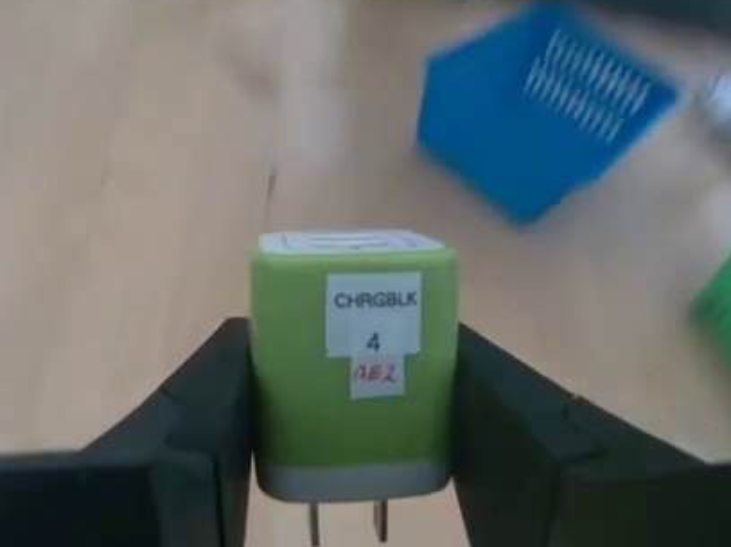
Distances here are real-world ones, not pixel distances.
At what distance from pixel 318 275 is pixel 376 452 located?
0.028 metres

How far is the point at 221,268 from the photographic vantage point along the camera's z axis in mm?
279

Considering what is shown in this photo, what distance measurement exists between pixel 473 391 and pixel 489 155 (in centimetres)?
26.3

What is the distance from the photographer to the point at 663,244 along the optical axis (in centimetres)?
38.4

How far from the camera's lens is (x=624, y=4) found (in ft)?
1.851

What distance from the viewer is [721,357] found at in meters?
0.339

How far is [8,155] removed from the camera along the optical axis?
28.3 centimetres

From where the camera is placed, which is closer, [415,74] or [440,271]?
[440,271]

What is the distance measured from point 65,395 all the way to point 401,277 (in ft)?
0.629

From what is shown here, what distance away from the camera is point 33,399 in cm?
21.7

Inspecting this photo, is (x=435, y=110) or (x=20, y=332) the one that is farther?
(x=435, y=110)

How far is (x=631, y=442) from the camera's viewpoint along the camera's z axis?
0.071m

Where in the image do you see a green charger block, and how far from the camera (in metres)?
(354,379), 0.085 metres

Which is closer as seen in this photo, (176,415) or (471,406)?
(176,415)

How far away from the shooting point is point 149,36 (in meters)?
0.370

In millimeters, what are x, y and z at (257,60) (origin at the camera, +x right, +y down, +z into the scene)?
(-74, -145, 386)

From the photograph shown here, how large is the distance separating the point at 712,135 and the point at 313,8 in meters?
0.324

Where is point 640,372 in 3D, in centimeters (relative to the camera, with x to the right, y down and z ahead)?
(14.0, 5.1, 31.6)
